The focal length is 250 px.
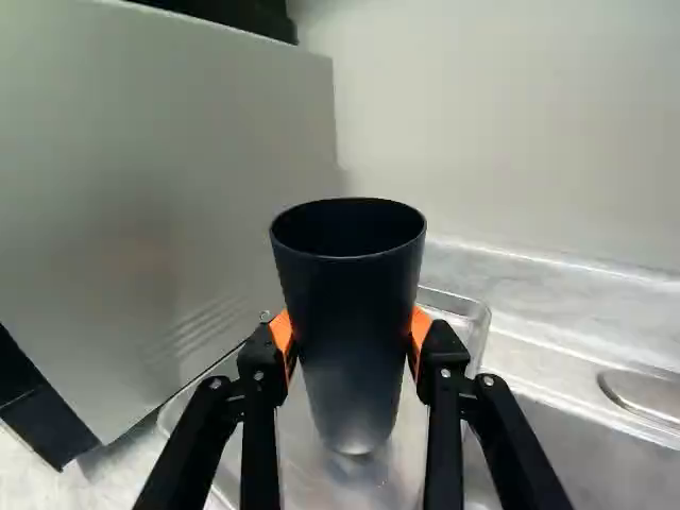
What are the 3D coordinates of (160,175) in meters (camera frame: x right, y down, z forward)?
(-0.140, -0.067, 0.187)

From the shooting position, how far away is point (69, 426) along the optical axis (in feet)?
0.573

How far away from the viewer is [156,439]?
230 millimetres

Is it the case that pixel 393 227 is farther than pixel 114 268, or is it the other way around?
pixel 114 268

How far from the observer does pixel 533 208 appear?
1.053ft

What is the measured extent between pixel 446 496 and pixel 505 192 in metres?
0.349

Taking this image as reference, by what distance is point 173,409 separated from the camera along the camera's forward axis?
231mm

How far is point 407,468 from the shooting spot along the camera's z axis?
202 millimetres

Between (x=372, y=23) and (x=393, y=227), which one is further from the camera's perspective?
(x=372, y=23)

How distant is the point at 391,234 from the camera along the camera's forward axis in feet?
0.478

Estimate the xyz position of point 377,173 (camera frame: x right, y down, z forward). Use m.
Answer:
(0.046, -0.150, 0.412)

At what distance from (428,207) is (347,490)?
0.349 meters

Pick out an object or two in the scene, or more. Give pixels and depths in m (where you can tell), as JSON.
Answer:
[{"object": "metal tray", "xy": [398, 468], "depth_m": 0.202}, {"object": "dark tumbler", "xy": [353, 320]}]

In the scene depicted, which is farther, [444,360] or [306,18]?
[306,18]

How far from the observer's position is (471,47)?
0.289 m

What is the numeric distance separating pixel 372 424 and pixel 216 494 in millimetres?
147

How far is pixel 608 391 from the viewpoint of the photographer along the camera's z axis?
250 millimetres

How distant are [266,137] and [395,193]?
223mm
